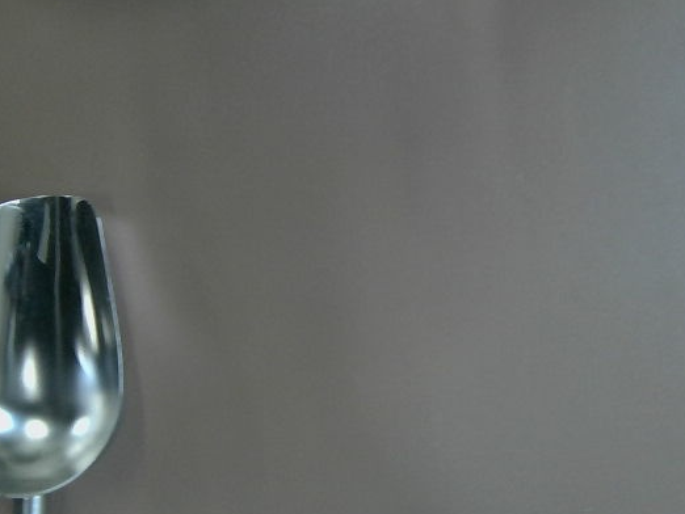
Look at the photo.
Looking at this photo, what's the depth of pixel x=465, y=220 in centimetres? ~31.9 centimetres
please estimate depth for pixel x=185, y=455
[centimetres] ~32.8 centimetres
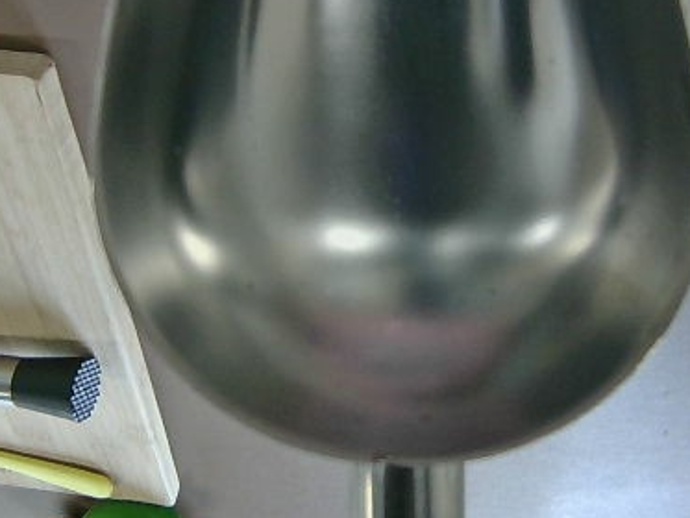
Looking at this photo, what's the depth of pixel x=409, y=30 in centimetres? ~12.7 centimetres
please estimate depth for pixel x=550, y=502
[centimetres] ~50.9 centimetres
